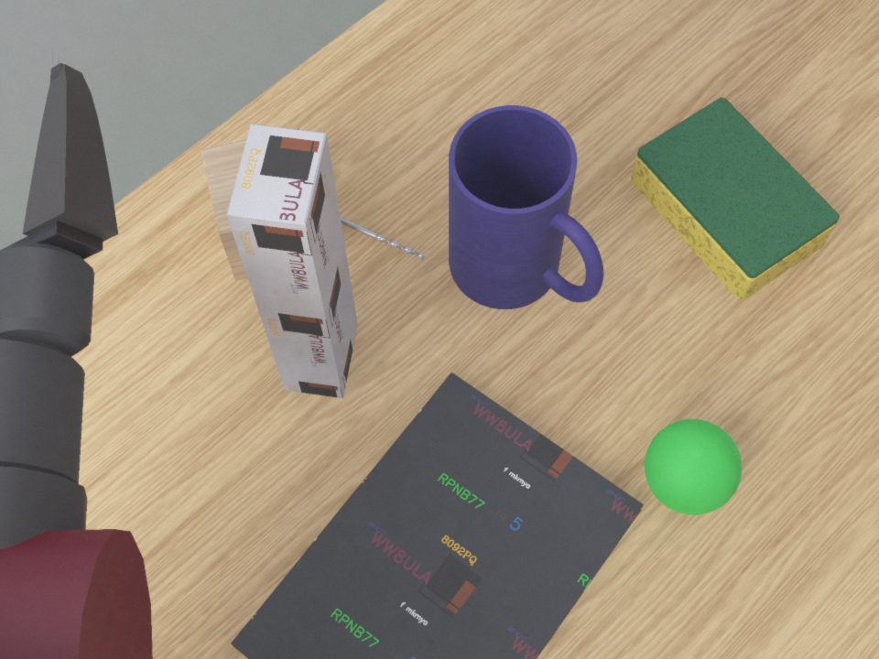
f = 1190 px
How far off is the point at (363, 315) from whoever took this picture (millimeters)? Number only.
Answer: 725
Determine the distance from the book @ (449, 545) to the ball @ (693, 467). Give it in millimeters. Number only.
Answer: 139
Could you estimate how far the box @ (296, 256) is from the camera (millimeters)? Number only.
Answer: 545
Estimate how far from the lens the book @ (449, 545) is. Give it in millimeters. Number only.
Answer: 653
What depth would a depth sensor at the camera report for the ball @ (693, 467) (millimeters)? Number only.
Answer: 630
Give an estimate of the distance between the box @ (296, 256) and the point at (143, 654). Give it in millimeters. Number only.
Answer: 185
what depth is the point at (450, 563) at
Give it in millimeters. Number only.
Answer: 649
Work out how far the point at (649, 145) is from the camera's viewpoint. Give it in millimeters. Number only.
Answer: 733
